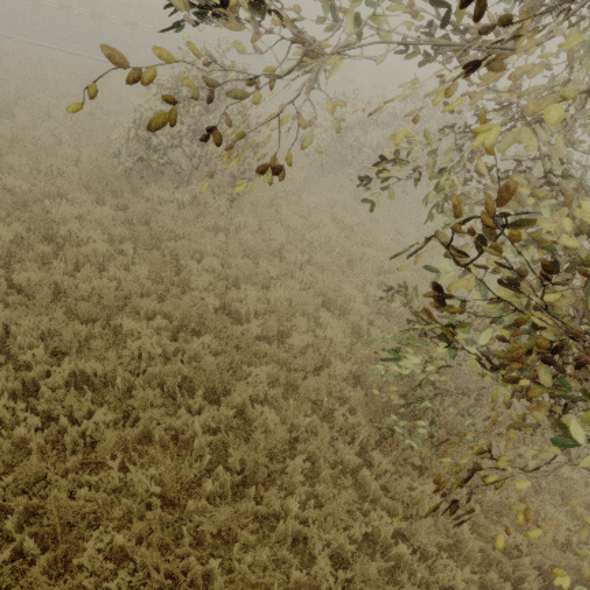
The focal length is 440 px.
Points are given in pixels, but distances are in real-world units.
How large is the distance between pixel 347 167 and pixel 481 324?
11.1 m

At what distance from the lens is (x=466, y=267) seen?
7.42 ft

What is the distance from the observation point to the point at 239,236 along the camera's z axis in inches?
421

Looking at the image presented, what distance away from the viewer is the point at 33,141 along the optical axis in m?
12.5

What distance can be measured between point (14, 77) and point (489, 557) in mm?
21259

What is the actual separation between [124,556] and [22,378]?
3.16 meters

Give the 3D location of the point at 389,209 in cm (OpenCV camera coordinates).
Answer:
(313, -281, 1526)

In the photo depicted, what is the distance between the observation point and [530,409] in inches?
102

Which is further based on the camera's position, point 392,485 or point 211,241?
point 211,241

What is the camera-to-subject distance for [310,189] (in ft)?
49.2

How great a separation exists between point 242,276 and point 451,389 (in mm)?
5002

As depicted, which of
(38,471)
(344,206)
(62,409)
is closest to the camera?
(38,471)

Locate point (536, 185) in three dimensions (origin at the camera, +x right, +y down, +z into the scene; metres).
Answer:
(1.90, -0.85, 3.71)

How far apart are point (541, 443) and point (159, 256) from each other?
7.75 metres

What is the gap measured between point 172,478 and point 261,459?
116 centimetres

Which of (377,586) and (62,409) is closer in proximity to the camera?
(377,586)

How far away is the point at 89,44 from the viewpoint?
2344 centimetres

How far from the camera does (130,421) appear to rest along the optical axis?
5.99 m

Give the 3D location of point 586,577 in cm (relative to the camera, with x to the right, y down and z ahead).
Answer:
(134, 131, 204)

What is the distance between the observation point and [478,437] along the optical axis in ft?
25.5

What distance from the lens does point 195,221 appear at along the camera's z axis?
1092 centimetres

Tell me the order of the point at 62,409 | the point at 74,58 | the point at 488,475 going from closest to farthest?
the point at 488,475 < the point at 62,409 < the point at 74,58

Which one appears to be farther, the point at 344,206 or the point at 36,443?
the point at 344,206
